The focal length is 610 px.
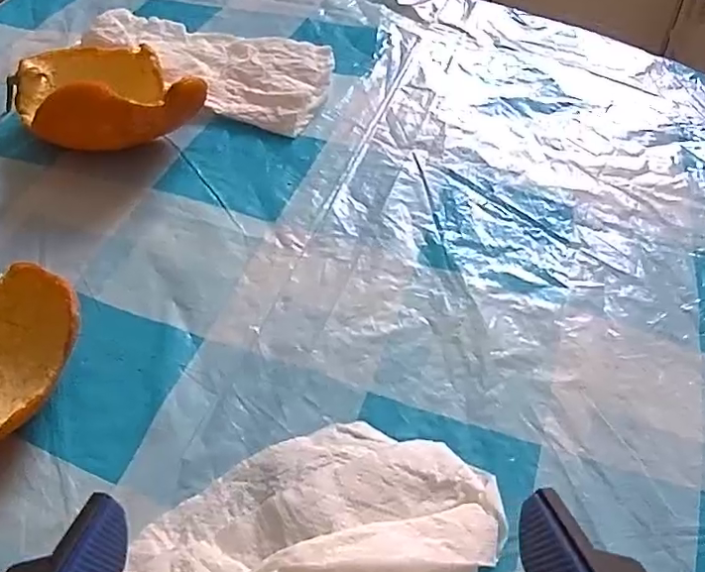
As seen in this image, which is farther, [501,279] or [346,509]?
[501,279]

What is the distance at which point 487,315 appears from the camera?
201 millimetres

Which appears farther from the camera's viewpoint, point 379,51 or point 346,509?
point 379,51

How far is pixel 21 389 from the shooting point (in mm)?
165

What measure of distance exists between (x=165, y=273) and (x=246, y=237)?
33 mm

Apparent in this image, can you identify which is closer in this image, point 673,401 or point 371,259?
point 673,401

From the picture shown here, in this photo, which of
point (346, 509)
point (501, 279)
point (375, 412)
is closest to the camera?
point (346, 509)

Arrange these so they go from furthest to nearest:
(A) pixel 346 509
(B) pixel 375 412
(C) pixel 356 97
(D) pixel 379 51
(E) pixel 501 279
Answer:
(D) pixel 379 51 > (C) pixel 356 97 > (E) pixel 501 279 > (B) pixel 375 412 > (A) pixel 346 509

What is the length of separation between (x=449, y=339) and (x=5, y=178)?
0.662 ft

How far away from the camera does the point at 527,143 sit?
0.880 feet

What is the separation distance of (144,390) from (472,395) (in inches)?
3.92

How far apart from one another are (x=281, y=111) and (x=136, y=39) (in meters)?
0.097

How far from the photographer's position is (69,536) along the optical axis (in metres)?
0.090

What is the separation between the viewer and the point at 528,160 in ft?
0.851

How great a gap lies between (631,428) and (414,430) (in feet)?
0.230

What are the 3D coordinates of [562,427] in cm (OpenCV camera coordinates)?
(6.4, 4.2, 17.4)

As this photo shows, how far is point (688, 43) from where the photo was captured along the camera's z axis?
900mm

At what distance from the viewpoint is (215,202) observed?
231mm

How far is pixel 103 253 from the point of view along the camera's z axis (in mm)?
211

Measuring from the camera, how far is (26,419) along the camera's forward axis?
5.95 inches

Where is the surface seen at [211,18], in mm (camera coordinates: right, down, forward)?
(-82, -163, 337)

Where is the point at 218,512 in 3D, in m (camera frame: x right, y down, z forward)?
(-0.035, 0.059, 0.149)

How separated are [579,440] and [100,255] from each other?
17.5 centimetres
